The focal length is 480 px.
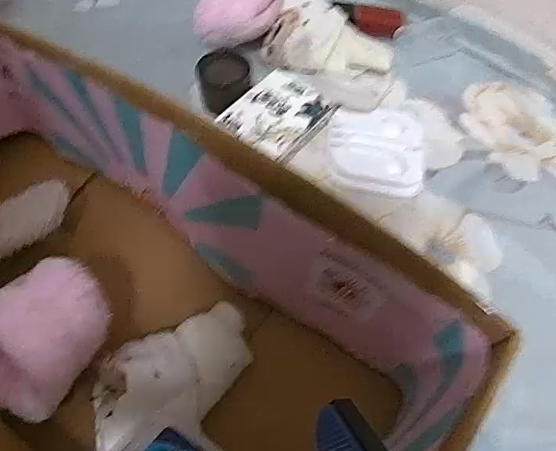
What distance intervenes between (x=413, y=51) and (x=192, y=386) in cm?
28.3

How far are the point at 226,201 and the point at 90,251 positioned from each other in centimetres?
10.0

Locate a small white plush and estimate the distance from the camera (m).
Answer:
(184, 361), 0.204 m

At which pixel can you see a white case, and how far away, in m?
(376, 154), 0.294 m

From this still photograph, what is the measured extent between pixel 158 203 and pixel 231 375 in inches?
3.98

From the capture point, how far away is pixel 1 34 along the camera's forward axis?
0.700 ft

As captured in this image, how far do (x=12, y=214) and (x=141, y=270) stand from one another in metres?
0.086

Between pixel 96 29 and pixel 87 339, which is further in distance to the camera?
pixel 96 29

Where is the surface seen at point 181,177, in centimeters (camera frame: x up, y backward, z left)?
(2.2, -21.6, 4.4)

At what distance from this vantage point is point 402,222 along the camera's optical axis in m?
0.272

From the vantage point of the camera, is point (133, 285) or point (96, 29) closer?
point (133, 285)

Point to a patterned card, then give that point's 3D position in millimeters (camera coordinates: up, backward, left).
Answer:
[282,111], at (71, -298, -5)

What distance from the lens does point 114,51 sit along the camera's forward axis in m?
0.336

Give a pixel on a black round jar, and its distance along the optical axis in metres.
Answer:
(223, 76), 0.293 metres

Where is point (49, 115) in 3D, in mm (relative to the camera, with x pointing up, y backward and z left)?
(67, -251, 129)

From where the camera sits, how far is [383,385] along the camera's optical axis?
22.7 centimetres

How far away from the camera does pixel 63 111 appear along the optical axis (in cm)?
23.7

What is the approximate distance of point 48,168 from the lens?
0.282m

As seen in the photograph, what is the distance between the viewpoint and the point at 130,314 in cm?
24.1

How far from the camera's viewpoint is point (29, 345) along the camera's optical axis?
19.4cm
